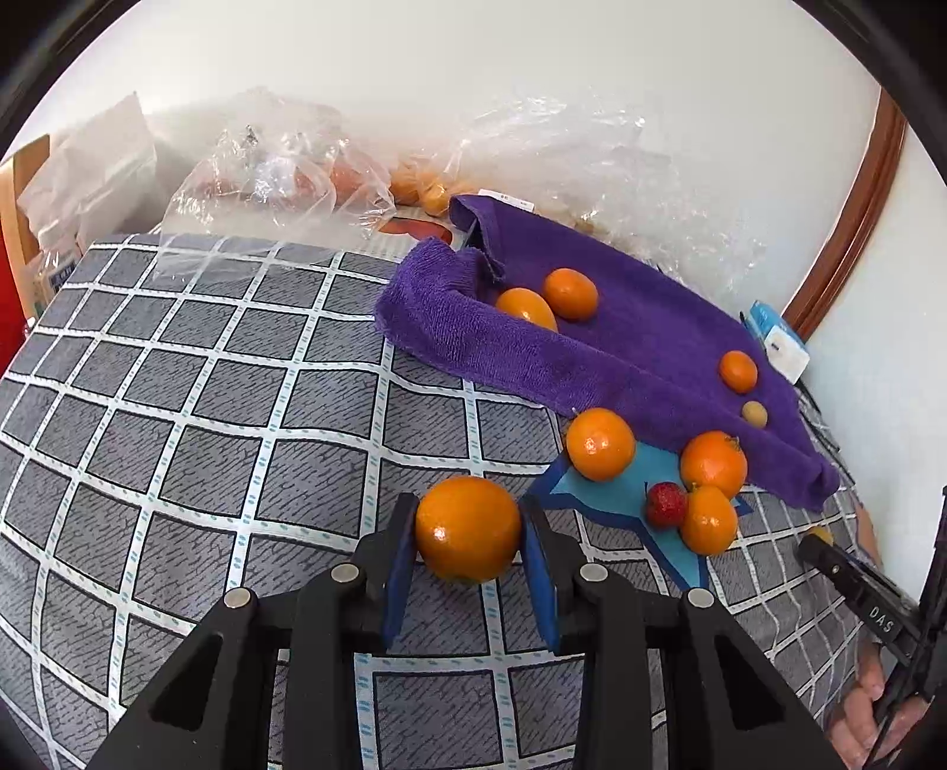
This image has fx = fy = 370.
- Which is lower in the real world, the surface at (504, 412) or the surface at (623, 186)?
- the surface at (504, 412)
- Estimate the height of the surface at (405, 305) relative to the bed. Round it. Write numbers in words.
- two centimetres
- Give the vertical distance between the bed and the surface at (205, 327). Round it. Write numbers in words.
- zero centimetres
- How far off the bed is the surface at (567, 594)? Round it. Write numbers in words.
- five centimetres
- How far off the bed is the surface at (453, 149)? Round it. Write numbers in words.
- seven centimetres
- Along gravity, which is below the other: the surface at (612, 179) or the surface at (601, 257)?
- the surface at (601, 257)
